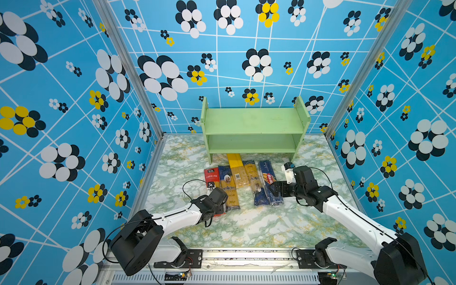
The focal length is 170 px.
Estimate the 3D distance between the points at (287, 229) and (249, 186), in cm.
28.0
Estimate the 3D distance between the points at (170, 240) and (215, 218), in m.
0.26
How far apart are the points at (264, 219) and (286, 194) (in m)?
0.21
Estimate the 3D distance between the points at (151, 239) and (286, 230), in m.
0.62
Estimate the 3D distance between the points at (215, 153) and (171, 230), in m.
0.65
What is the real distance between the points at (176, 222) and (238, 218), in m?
0.42
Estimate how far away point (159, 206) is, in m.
0.91
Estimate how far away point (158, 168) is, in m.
1.06
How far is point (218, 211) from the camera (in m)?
0.80
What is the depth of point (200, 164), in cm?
107.4
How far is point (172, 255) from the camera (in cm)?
61.1
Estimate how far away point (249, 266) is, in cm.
73.7
